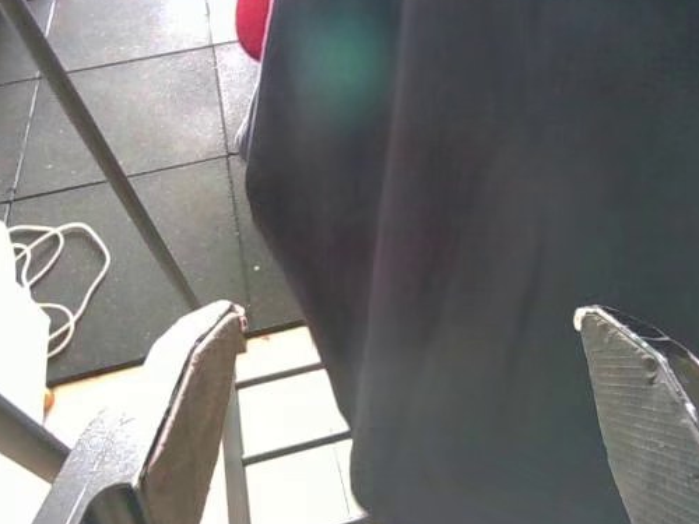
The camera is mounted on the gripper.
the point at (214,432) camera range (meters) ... 0.092
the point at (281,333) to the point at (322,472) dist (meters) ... 0.221
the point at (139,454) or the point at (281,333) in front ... point at (139,454)
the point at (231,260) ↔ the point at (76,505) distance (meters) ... 0.935
